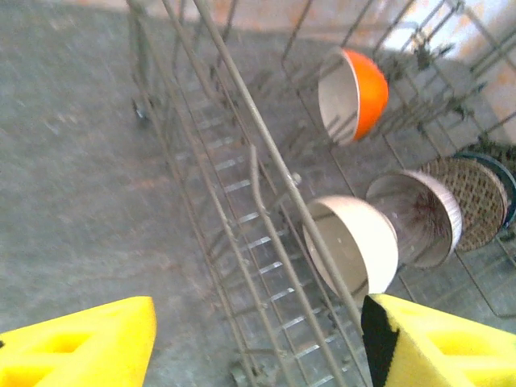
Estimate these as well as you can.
To be level with the bowl at (359,235), the gripper must still advance 16.5 cm.
The bowl at (359,235) lies to the gripper's right.
